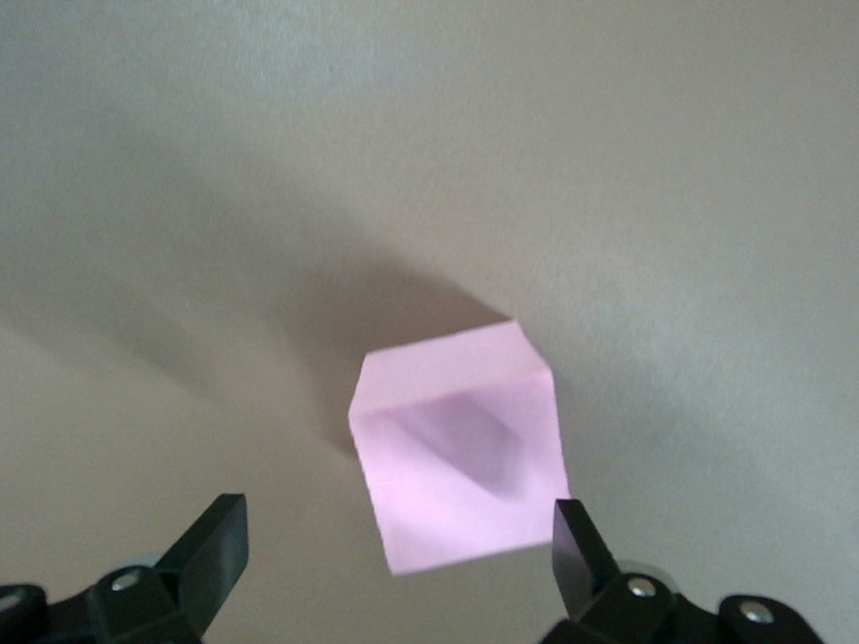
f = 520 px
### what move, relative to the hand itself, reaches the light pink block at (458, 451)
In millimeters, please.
18 mm to the right, then 26 mm up, then 7 mm back.

